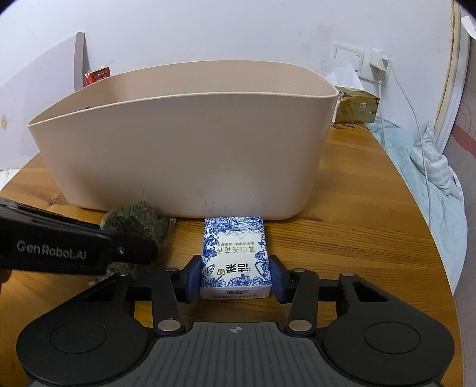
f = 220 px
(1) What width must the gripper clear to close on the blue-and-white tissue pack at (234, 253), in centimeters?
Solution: about 4.1 centimeters
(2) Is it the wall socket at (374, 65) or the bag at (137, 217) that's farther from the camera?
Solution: the wall socket
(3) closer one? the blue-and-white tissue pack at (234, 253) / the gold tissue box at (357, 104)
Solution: the blue-and-white tissue pack
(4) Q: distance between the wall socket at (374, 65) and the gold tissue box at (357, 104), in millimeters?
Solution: about 180 millimeters
